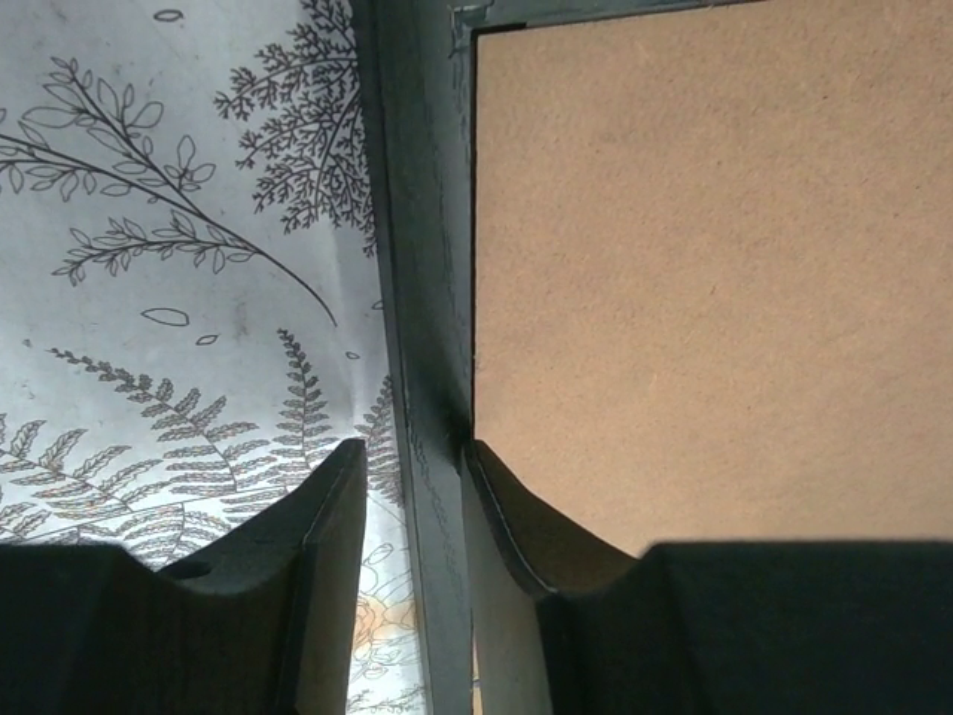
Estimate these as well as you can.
Input: How far is it from the fingertips to the brown backing board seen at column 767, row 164?
Output: around 9.7 cm
Input: Would you say the patterned cloth seen at column 91, row 356 is less than 3.2 cm from the gripper's fingertips? Return a boolean.
Output: false
